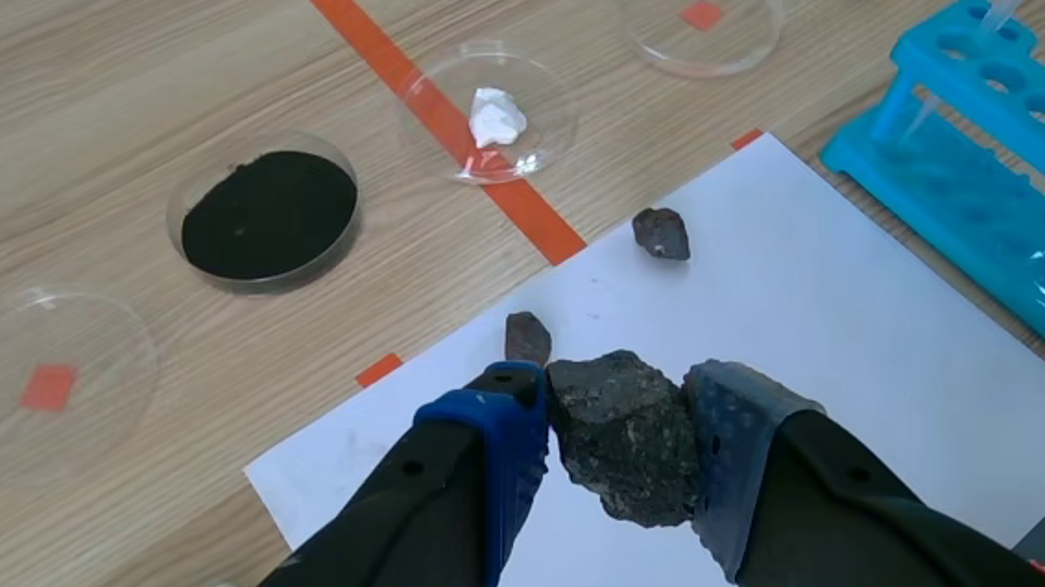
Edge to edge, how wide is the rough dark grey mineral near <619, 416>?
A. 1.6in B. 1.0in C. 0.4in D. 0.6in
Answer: B
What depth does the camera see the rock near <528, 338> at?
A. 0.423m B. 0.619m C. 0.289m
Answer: C
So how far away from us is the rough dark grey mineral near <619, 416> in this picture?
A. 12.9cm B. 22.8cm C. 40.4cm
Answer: A
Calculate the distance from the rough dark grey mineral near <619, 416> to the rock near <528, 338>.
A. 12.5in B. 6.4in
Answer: B
